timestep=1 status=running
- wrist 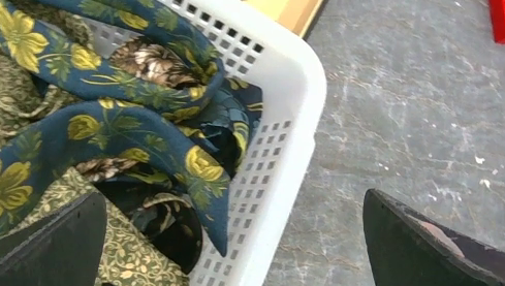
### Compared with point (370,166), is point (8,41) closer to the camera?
yes

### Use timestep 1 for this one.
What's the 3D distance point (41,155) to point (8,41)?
3.1in

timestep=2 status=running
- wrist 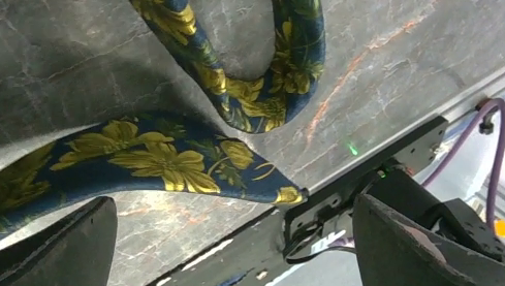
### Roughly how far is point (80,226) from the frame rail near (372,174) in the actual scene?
13.2in

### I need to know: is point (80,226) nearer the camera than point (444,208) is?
yes

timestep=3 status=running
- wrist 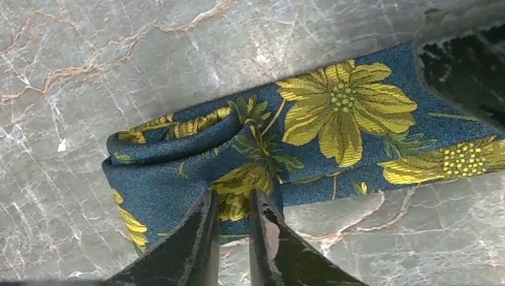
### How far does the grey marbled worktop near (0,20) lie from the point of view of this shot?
7.5in

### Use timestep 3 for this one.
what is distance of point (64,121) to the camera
7.7in

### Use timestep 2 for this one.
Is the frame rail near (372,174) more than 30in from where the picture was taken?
no

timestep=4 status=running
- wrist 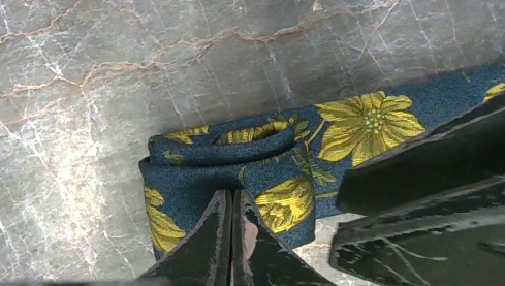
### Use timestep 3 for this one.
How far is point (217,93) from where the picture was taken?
6.8in

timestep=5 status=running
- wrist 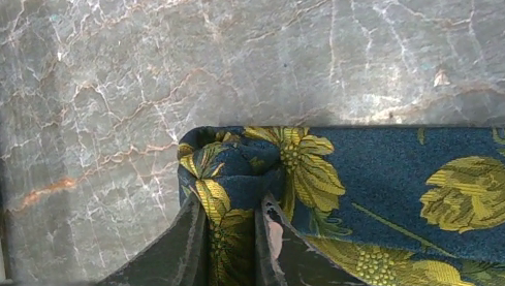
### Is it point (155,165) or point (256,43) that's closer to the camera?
point (256,43)

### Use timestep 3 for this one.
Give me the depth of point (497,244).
6.3in

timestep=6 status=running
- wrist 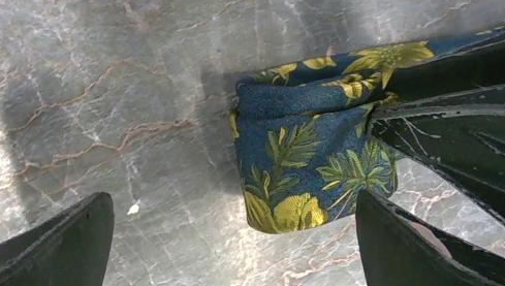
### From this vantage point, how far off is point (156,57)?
6.7in

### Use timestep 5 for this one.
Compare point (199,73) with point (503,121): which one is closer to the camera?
point (503,121)

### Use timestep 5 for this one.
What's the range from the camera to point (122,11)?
7.5in

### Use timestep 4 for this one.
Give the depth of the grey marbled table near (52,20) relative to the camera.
6.5in

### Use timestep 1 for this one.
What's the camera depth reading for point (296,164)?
11.1in

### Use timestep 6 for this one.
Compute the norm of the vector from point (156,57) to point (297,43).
2.4in

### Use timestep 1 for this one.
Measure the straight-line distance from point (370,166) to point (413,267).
12.9in

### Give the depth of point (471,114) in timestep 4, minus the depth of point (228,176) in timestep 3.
-1.9in

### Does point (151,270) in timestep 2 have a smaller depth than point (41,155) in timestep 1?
no

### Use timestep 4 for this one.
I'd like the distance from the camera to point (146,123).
6.9in

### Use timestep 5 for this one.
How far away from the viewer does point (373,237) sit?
5.4in

